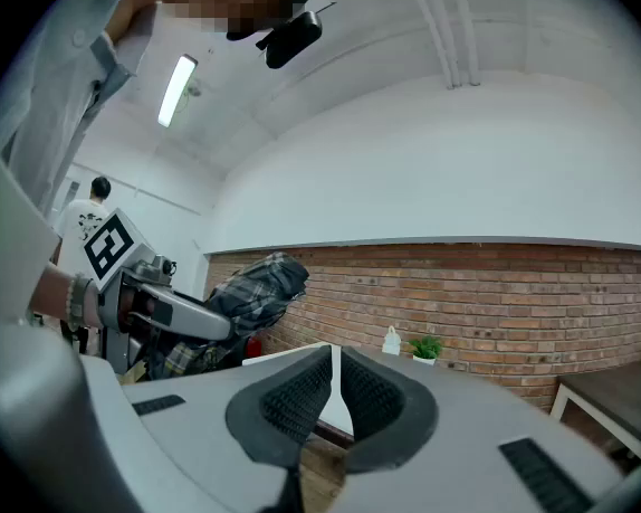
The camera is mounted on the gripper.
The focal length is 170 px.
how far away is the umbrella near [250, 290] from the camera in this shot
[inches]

7.0 inches

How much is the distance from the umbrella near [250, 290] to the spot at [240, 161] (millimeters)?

3619 millimeters

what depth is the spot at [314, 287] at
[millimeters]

1339 millimeters

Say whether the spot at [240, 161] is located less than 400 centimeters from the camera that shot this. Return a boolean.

true

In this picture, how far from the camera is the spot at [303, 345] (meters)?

1.268 meters

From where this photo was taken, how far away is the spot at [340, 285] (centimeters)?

119.4 centimeters

